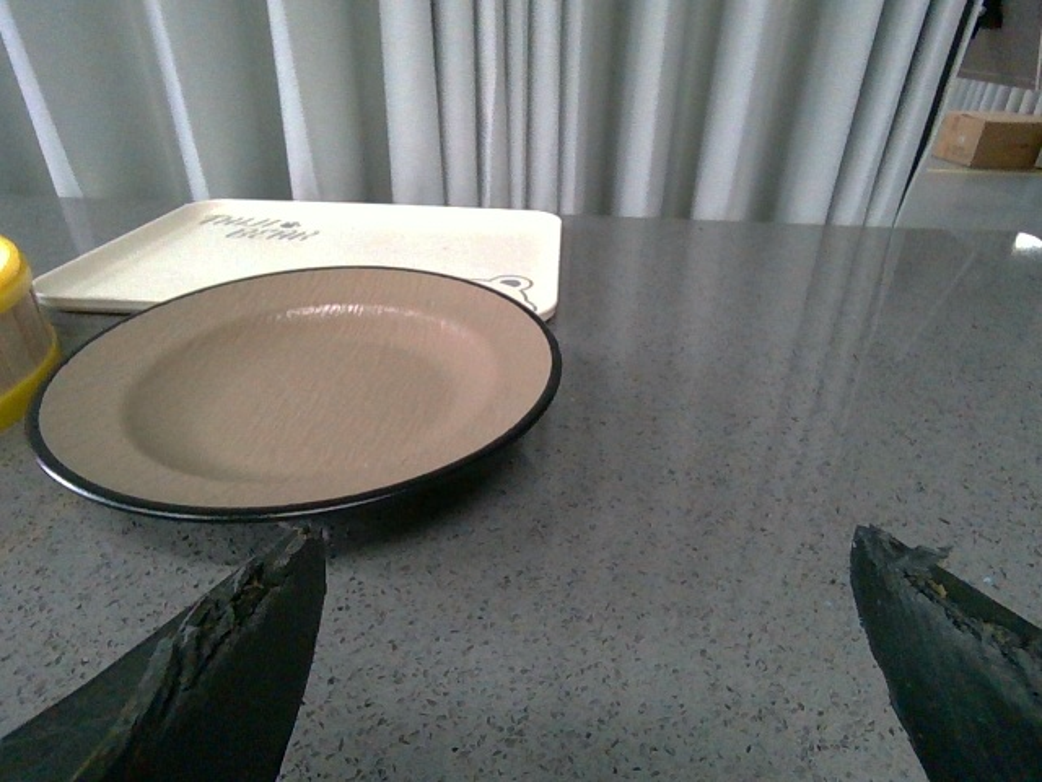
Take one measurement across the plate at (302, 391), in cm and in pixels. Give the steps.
Real span ≈ 21.3 cm
Opposite edges: (30, 433), (559, 353)
Span in the image = √((559 - 30)² + (433 - 353)²) = 535 px
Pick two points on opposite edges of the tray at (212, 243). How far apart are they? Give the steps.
Real span ≈ 39.0 cm
Opposite edges: (84, 254), (559, 261)
Span in the image = √((559 - 84)² + (261 - 254)²) = 475 px
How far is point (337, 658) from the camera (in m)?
0.214
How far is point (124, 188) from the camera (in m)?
0.762
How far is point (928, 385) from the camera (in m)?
0.388
